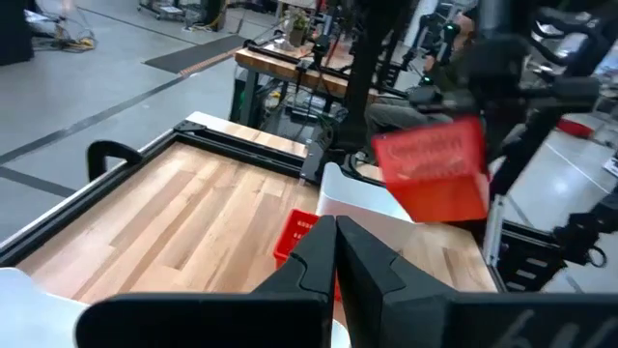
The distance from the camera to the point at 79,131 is 213.8cm.
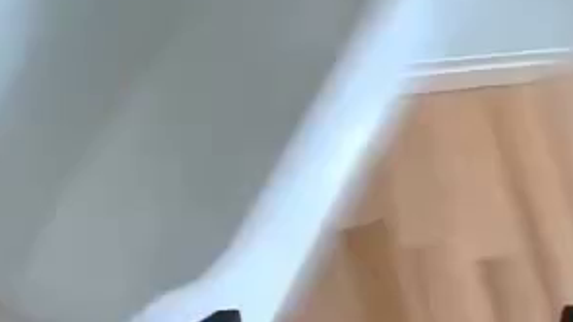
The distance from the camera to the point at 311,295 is 40.1cm.
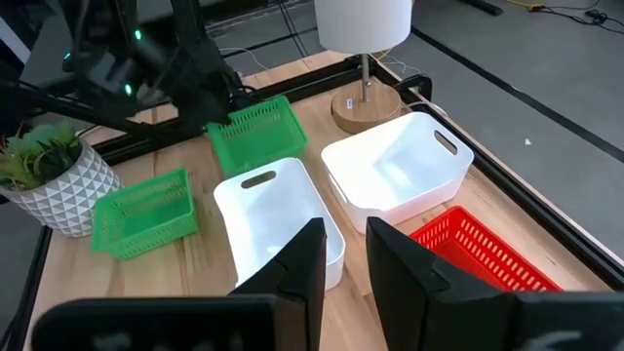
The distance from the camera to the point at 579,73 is 210.9cm.
